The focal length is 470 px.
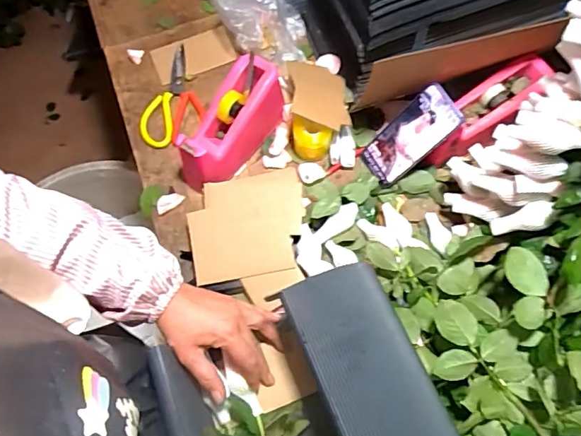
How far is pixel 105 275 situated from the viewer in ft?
1.652

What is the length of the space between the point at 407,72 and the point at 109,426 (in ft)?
1.768

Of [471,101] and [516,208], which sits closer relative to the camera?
[516,208]

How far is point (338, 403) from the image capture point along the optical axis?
0.457 metres

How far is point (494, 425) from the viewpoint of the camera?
1.739 feet

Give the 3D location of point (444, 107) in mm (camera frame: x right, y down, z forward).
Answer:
(216, -156, 656)

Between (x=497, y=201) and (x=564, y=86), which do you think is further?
(x=497, y=201)

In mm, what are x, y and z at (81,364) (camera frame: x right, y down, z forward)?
(-148, 103, 335)

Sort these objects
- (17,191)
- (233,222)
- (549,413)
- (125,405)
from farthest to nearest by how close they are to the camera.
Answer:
(233,222)
(549,413)
(17,191)
(125,405)

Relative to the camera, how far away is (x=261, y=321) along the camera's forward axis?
0.575 meters

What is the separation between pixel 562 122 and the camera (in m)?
0.485

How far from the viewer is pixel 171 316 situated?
53.2 cm

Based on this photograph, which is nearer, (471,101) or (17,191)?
(17,191)

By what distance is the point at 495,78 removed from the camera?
2.280 feet

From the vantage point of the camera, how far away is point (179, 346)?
525 millimetres

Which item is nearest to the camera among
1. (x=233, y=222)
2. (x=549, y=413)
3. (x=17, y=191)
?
(x=17, y=191)

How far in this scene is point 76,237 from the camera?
0.492 meters

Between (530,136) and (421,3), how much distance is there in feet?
0.810

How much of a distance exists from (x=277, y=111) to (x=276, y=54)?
0.428 feet

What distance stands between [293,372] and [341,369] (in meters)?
0.148

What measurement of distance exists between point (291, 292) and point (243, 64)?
1.292ft

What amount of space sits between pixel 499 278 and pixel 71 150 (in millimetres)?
1679

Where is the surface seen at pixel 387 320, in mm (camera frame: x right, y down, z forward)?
(102, 108, 493)
